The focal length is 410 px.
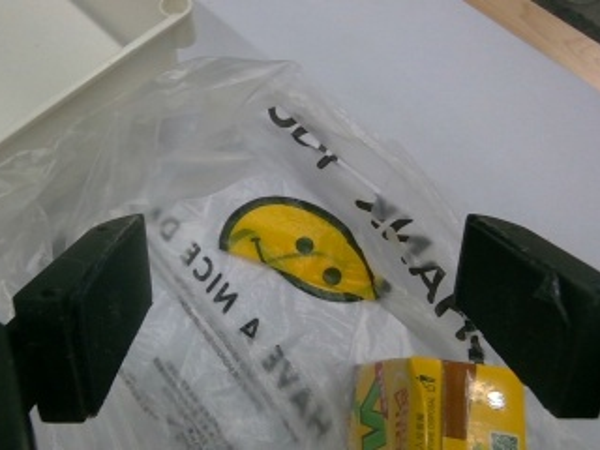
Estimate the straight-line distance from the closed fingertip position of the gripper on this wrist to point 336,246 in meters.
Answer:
0.154

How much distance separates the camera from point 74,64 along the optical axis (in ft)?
0.993

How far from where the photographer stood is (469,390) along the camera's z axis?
0.144 m

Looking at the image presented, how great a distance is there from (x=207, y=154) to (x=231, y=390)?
0.148 meters

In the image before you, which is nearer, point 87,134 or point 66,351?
point 66,351

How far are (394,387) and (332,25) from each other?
11.23 inches

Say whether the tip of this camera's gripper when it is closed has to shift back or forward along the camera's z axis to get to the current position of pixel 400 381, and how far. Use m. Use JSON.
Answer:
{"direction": "forward", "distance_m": 0.046}

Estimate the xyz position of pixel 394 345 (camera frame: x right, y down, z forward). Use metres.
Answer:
(0.056, 0.072, 0.246)

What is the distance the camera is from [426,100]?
12.32 inches

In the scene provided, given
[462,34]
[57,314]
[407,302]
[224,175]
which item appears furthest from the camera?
[462,34]

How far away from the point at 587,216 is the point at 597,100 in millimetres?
102

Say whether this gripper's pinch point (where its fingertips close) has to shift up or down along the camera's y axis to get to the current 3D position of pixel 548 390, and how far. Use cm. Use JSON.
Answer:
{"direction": "down", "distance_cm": 2.1}

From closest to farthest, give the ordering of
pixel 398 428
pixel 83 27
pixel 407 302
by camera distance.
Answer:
1. pixel 398 428
2. pixel 407 302
3. pixel 83 27

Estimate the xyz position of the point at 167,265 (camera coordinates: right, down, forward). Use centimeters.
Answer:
(-8.4, 2.6, 25.5)

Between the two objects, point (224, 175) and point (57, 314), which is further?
point (224, 175)

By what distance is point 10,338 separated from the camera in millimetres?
62

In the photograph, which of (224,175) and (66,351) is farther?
(224,175)

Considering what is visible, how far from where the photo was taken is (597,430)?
23.5 centimetres

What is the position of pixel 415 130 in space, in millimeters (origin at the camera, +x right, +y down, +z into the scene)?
(84, -69, 303)

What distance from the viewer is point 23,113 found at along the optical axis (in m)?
0.286

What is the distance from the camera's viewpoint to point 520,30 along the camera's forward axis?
360 mm

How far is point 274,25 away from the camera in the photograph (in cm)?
33.1

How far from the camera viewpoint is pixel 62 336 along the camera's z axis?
6.4 cm

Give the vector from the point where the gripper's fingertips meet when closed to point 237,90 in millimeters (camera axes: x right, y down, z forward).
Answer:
(-37, -79, 101)

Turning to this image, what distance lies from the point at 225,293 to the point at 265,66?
0.442ft

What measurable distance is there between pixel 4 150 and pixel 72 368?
0.182 meters

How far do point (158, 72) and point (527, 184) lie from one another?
0.258 meters
